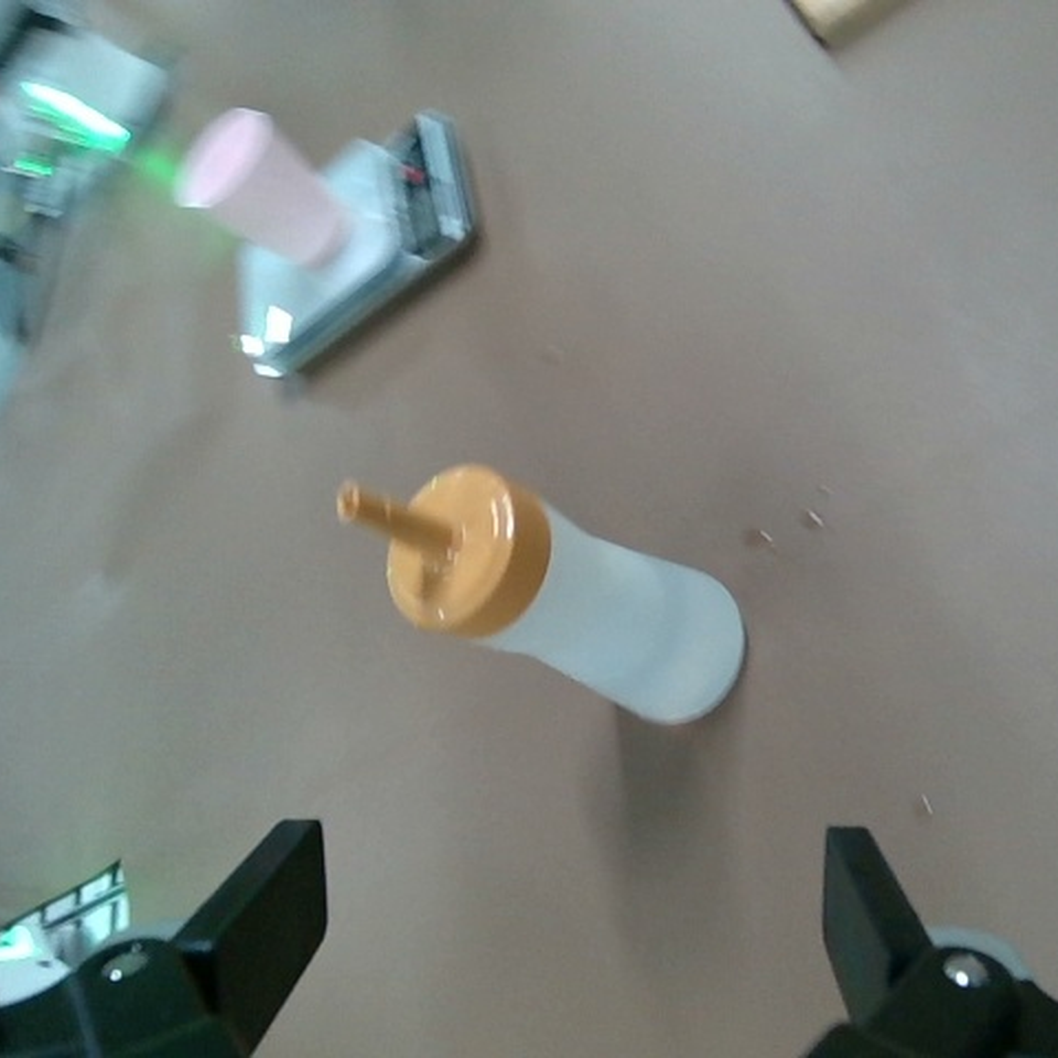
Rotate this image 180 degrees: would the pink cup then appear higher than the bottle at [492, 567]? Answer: no
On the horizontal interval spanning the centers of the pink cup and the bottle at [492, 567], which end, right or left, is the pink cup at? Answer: left
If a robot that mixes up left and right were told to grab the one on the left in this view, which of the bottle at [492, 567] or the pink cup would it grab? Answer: the bottle
